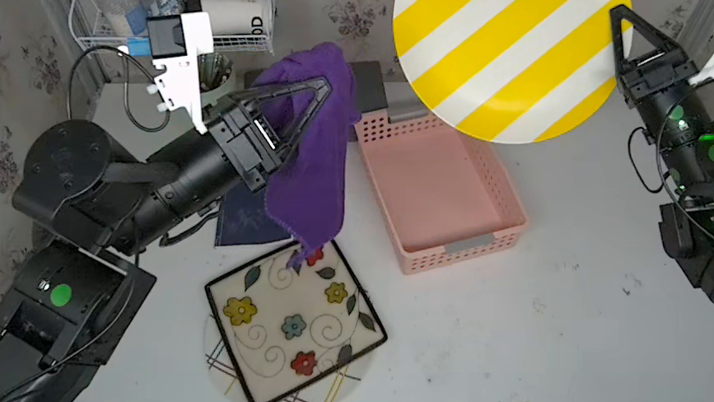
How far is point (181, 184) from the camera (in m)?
0.449
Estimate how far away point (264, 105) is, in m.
0.470
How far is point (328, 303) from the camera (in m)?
0.910
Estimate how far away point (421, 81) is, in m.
0.626
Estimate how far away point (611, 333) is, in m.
0.922
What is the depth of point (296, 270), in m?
0.938
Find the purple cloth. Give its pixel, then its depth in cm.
(319, 163), 50.7 cm
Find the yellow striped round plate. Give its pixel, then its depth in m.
(505, 17), 0.638 m
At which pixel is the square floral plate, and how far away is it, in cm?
(284, 329), 87.8 cm
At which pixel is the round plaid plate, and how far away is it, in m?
(328, 390), 0.833 m
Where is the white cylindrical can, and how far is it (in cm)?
(244, 14), 94.8 cm
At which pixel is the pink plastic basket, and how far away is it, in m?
(448, 198), 1.032 m
